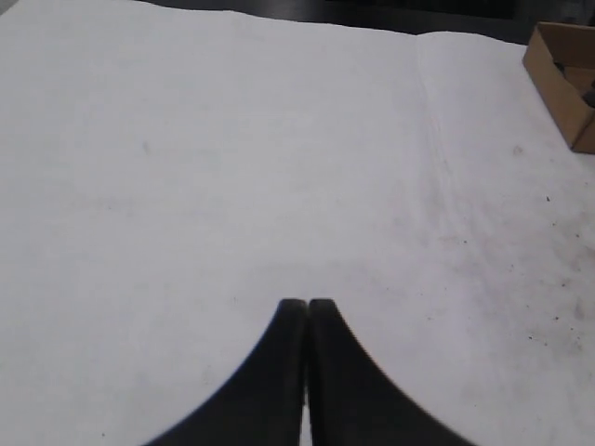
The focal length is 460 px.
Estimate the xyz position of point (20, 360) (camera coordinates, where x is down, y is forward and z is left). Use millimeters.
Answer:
(72, 210, 126)

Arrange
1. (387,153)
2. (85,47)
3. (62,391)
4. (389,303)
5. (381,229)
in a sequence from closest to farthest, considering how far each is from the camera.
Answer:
(62,391) < (389,303) < (381,229) < (387,153) < (85,47)

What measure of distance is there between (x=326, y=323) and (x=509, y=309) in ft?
0.615

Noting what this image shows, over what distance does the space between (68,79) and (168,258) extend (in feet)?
0.698

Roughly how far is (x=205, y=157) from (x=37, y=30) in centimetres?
24.8

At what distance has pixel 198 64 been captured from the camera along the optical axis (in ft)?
1.353

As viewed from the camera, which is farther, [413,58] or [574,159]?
[413,58]

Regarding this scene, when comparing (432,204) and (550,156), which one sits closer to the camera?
(432,204)

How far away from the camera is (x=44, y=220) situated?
27.0 cm

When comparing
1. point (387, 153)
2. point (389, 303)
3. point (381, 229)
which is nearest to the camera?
point (389, 303)

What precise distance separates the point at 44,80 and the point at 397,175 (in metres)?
0.290

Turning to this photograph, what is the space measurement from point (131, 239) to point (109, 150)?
0.281ft

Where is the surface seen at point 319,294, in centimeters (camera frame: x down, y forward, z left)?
(4.9, 24.7, -1.1)

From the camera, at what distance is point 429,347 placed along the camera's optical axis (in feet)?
0.753

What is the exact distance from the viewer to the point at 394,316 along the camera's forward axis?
241 mm

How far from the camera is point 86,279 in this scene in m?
0.244

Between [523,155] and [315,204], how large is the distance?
0.174m

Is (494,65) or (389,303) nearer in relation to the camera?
(389,303)

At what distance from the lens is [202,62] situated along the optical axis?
41.4 cm

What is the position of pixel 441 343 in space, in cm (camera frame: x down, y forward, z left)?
(7.1, 23.2, -7.2)

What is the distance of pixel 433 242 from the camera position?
28.1 cm

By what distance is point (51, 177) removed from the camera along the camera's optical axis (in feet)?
0.970

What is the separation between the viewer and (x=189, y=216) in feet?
0.920
